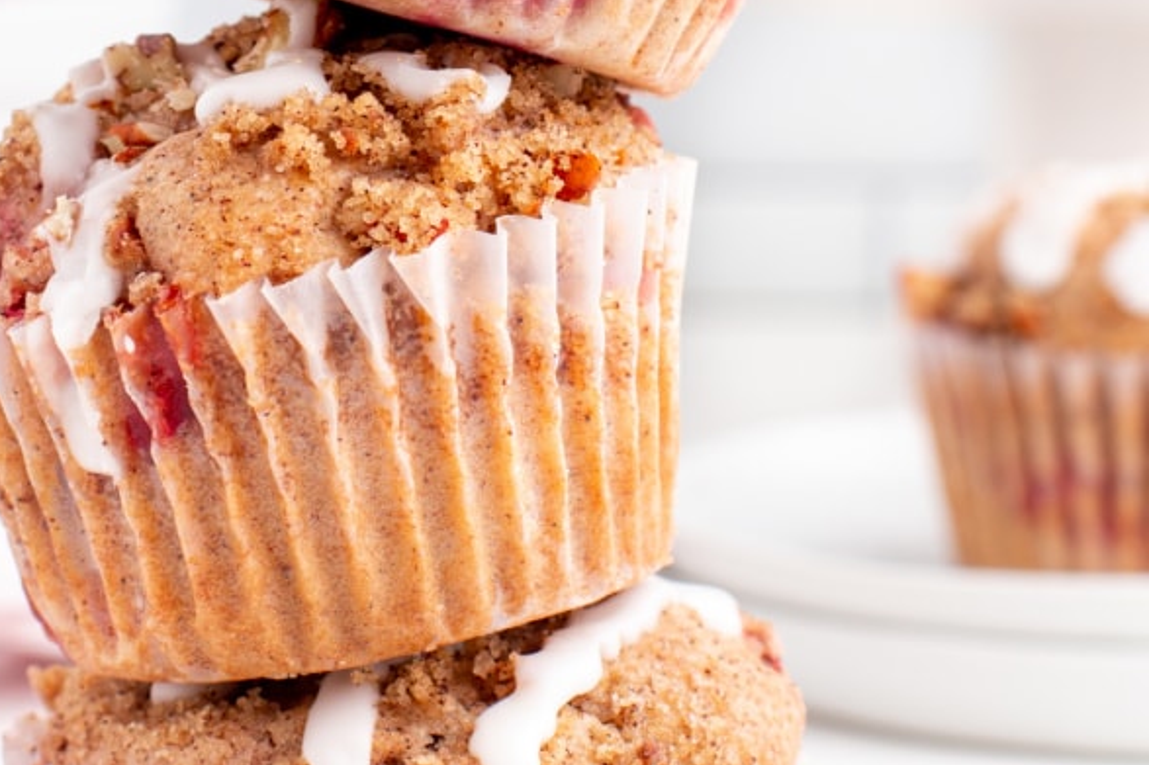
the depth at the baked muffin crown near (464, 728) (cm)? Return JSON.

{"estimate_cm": 39.8}

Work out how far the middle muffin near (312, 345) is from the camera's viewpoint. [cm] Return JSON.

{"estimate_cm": 38.7}

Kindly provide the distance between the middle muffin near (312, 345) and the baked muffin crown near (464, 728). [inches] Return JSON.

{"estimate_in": 1.6}

